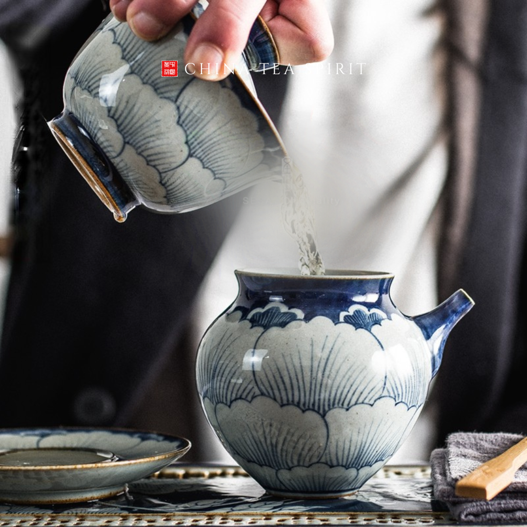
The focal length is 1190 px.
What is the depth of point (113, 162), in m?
0.475
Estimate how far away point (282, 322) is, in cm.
48.5
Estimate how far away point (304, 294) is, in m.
0.489
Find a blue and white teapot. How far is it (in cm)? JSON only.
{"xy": [318, 377], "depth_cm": 47.1}
